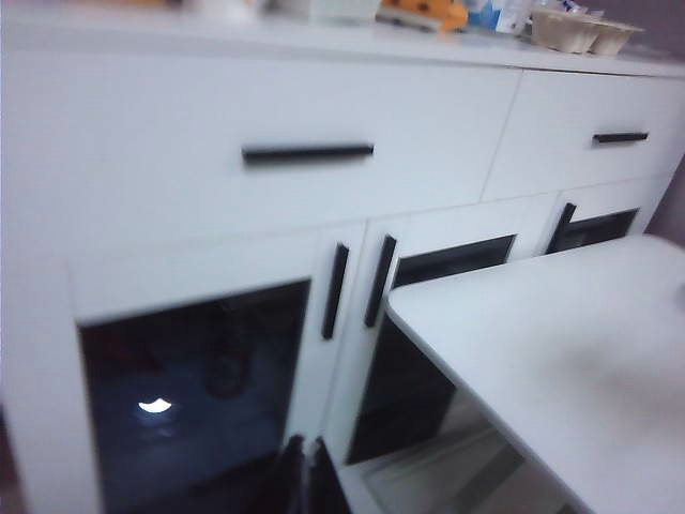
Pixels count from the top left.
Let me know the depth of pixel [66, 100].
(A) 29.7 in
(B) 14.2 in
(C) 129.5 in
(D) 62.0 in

(B) 14.2 in

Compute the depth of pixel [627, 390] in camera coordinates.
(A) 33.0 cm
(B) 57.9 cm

(B) 57.9 cm

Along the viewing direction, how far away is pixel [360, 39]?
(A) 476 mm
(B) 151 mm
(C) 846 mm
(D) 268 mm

(A) 476 mm

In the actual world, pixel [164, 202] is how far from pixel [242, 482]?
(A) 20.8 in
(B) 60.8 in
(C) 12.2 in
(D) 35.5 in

(A) 20.8 in

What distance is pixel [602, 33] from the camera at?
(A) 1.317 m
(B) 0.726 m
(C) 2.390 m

(B) 0.726 m

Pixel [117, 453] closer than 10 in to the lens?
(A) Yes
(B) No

(B) No

